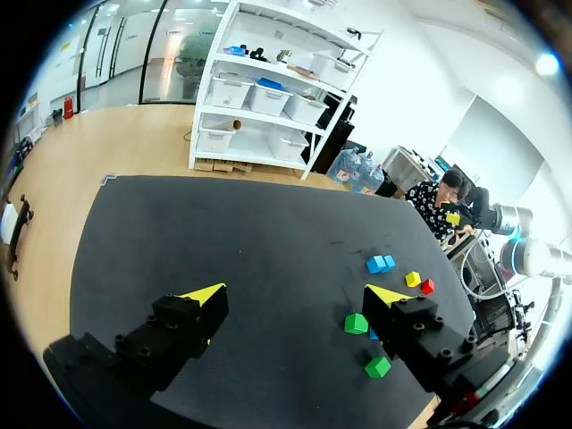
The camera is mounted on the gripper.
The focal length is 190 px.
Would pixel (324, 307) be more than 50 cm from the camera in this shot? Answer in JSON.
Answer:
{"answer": false}
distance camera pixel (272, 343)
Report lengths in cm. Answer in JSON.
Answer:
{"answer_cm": 22.3}
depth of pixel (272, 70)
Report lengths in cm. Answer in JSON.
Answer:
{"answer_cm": 102.9}
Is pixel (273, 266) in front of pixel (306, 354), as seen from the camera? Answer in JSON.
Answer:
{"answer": false}
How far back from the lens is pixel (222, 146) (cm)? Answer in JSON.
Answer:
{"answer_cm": 136.3}
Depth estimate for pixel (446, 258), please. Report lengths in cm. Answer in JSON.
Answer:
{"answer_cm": 63.4}
